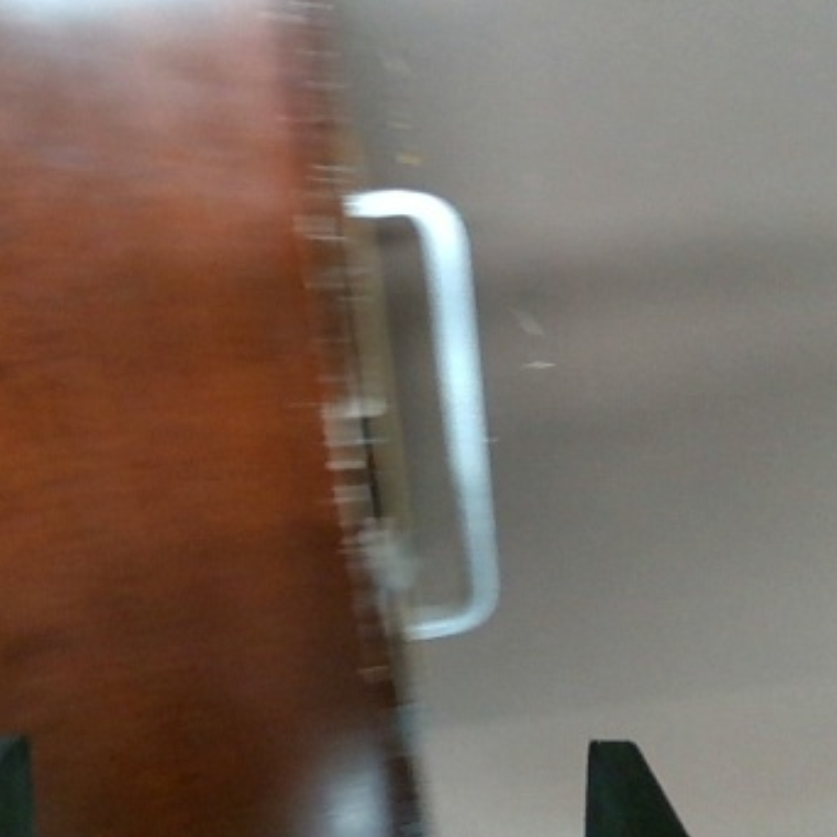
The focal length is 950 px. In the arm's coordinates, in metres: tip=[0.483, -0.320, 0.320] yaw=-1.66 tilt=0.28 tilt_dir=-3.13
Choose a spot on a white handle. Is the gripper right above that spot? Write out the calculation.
White handle: at (442, 235)
Going straight down, the gripper lands at: (322, 474)
Gap right in the picture ≈ 0.042 m
Gap up in the picture ≈ 0.054 m
Picture right, in the arm's axes = (cos(yaw), sin(yaw)) = (cos(-1.66), sin(-1.66)) = (-0.089, -0.996)
Picture up, in the arm's axes = (-sin(yaw), cos(yaw)) = (0.996, -0.089)
Move = gap right × picture right + gap up × picture up = 0.042 × (-0.089, -0.996) + 0.054 × (0.996, -0.089) = (0.050, -0.047) m
Goal = tip + move = (0.483, -0.320) + (0.050, -0.047) = (0.533, -0.367) m
Length of the move = √(0.050² + (-0.047)²) = 0.069 m
Lined up (within 0.02 m)? 0.069 ≥ 0.02, so no
